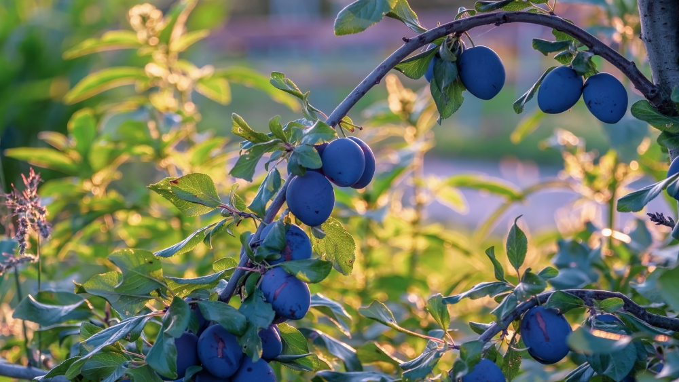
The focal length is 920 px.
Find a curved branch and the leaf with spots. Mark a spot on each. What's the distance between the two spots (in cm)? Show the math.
Curved branch: at (502, 20), depth: about 58.8 cm
Leaf with spots: at (336, 246), depth: about 61.2 cm
Gap in the image plane: about 18.2 cm
Depth gap = 61.2 - 58.8 = 2.4 cm
Straight-line distance = sqrt(gap in the image plane^2 + depth gap^2) = sqrt(18.2^2 + 2.4^2) = 18.4 cm
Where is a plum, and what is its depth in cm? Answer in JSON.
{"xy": [545, 334], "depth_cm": 57.2}
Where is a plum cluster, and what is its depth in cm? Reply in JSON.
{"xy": [334, 170], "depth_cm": 56.6}
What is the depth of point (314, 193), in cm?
56.2
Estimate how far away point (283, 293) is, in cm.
55.4
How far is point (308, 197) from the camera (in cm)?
56.2
